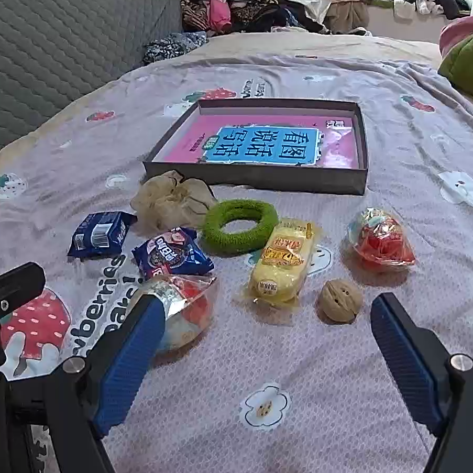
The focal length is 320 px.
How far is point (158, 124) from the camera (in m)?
0.578
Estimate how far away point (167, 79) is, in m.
0.813
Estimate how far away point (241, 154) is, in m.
0.467
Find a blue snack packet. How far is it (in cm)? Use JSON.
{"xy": [166, 253], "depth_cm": 28.2}
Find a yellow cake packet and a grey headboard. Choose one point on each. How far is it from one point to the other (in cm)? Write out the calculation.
Yellow cake packet: at (279, 272), depth ≈ 24.7 cm
Grey headboard: at (21, 50), depth ≈ 63.1 cm
Offset across the image ≈ 89.0 cm
Depth offset = 63.1 - 24.7 = 38.4 cm
Distance = sqrt(offset across the image^2 + depth offset^2) = sqrt(89.0^2 + 38.4^2) = 96.9 cm
